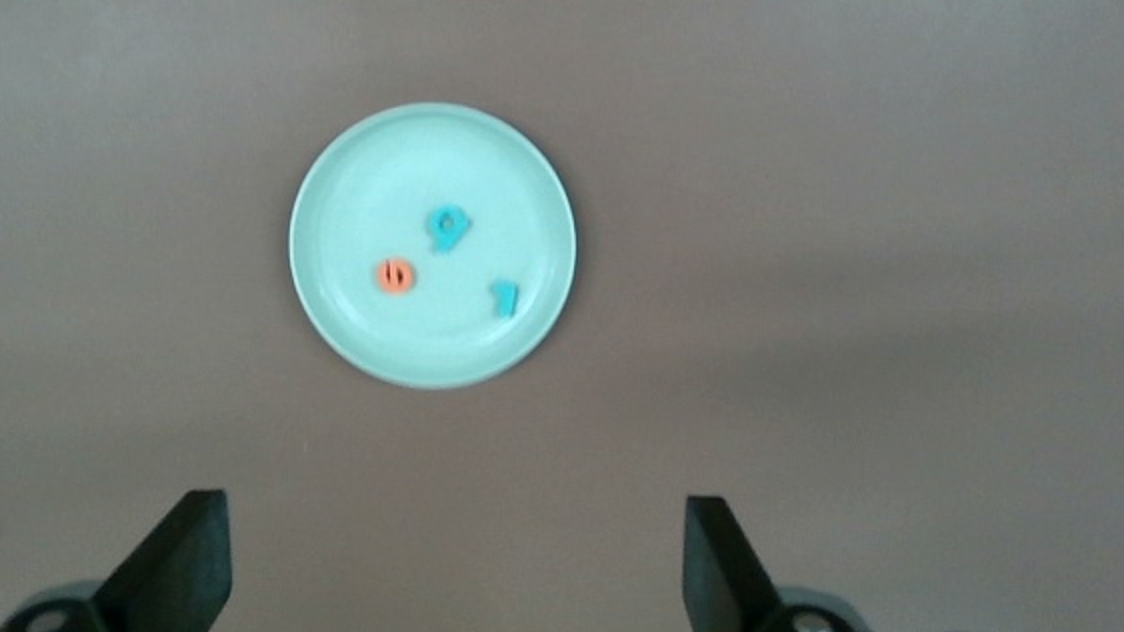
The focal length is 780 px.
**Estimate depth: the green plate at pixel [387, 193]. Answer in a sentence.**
The green plate at pixel [387, 193] lies at roughly 21.7 in from the camera.

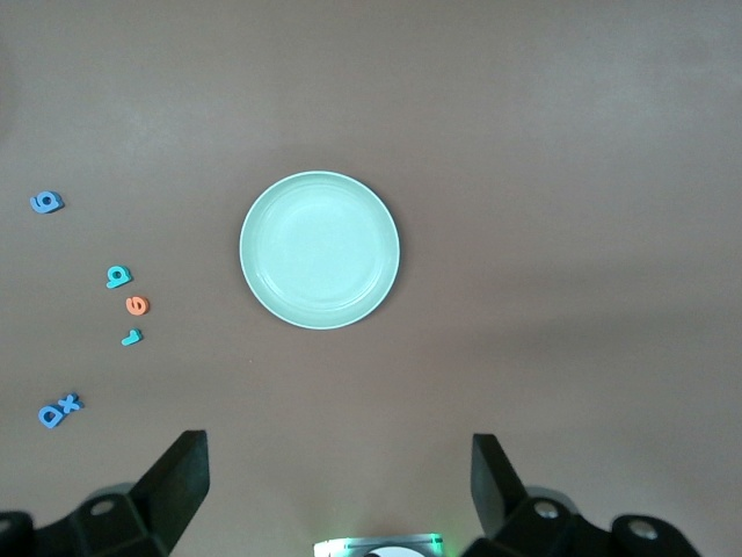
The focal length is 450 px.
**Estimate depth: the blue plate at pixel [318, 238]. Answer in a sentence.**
The blue plate at pixel [318, 238] lies at roughly 22.6 in from the camera.

